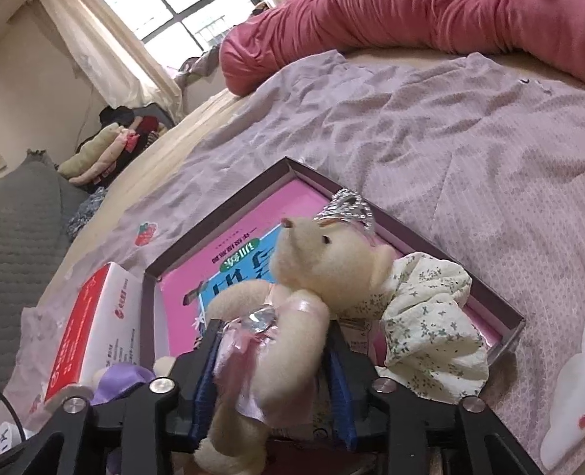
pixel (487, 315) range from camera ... 134 mm
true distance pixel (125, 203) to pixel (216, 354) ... 987 mm
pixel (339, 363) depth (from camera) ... 87 mm
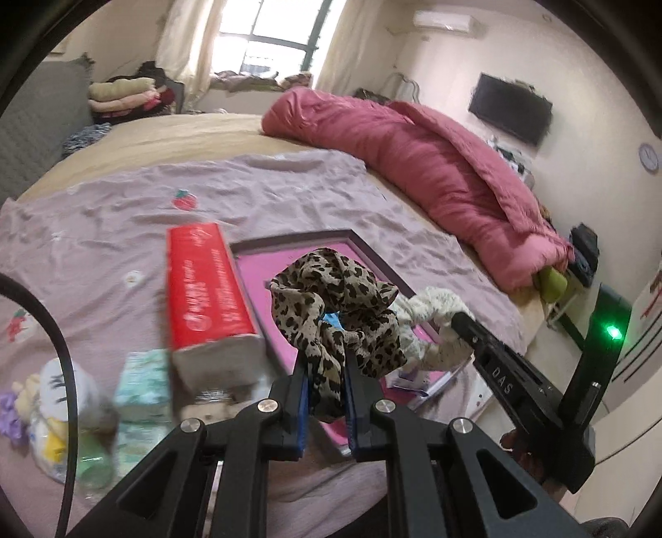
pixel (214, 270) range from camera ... 229 mm
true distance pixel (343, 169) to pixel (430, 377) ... 661 mm
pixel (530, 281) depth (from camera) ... 595 mm
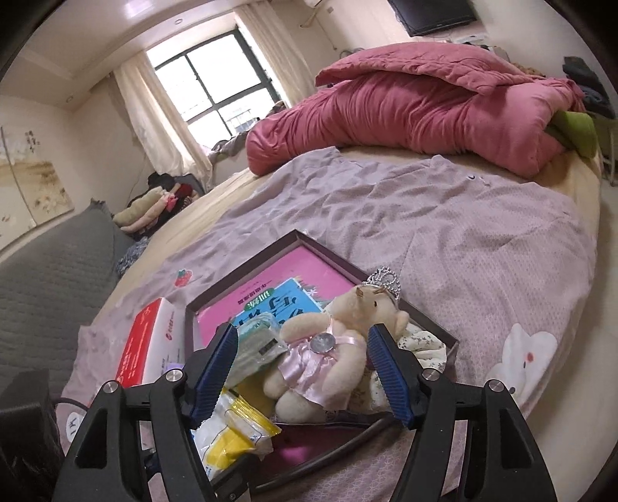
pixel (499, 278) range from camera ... 176 mm
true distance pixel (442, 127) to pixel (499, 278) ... 348 mm
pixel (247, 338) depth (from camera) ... 147 mm
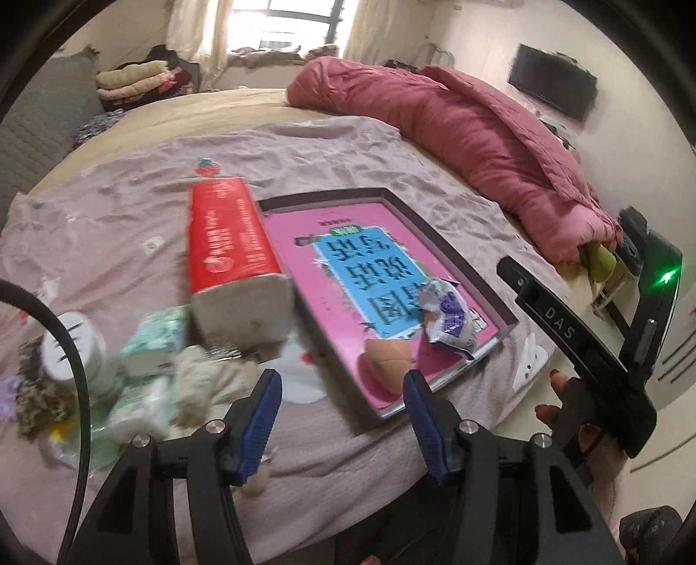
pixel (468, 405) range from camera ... 234 mm
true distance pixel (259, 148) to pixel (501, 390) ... 635 mm
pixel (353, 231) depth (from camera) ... 368 mm
